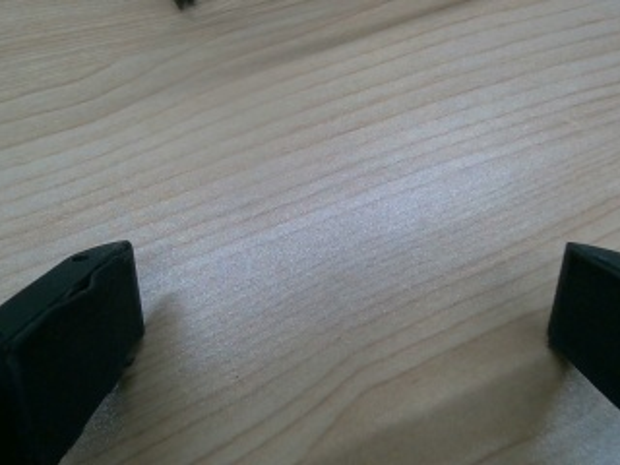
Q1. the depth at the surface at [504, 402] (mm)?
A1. Depth: 91 millimeters.

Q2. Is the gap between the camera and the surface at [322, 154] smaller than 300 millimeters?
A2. yes

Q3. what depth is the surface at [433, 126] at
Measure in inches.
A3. Looks like 4.9 inches.

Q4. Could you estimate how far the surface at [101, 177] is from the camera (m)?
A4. It's 0.114 meters away.

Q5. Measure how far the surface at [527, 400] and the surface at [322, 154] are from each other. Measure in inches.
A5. 3.1 inches

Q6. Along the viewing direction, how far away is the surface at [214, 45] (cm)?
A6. Roughly 13.8 centimeters from the viewpoint.

